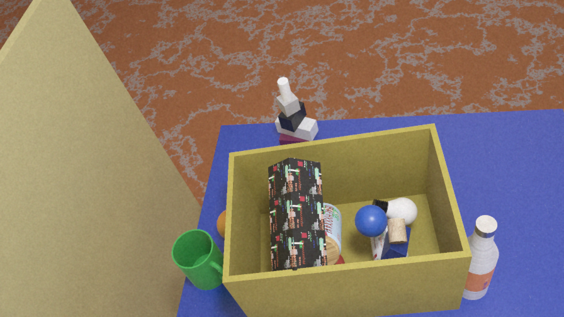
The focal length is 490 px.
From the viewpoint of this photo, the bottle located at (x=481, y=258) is 77 centimetres away.
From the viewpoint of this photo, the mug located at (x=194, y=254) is 104 centimetres away.
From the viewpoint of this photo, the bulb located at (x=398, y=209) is 91 centimetres away.
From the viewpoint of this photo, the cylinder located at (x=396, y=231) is 84 centimetres away.
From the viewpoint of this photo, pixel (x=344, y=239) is 101 centimetres away.
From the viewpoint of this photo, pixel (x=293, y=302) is 84 centimetres away.
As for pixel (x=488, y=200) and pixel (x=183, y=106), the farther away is pixel (x=183, y=106).
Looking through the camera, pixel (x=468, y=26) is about 240 centimetres away.
